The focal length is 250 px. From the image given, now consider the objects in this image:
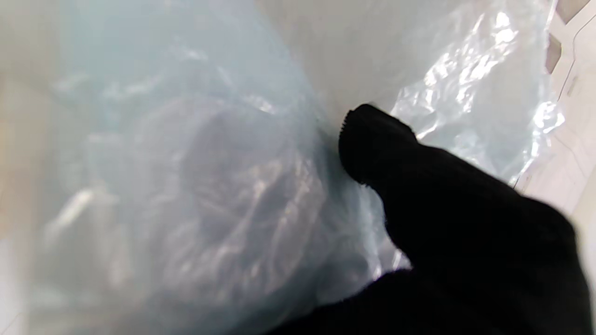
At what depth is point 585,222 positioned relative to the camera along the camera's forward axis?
0.615 metres

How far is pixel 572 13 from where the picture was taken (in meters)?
0.665

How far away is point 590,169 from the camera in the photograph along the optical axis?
618 mm

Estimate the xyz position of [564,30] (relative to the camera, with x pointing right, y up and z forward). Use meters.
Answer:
(0.702, 0.359, 0.650)

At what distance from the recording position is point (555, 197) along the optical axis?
0.592 m

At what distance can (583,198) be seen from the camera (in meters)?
0.612

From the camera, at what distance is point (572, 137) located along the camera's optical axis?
0.604m

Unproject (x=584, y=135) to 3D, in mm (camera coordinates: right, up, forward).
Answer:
(710, 78, 615)

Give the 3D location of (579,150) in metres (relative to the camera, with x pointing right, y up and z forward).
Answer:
(0.691, 0.040, 0.609)

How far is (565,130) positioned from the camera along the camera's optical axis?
23.61 inches

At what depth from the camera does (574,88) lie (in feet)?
2.044

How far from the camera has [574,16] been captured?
0.666m
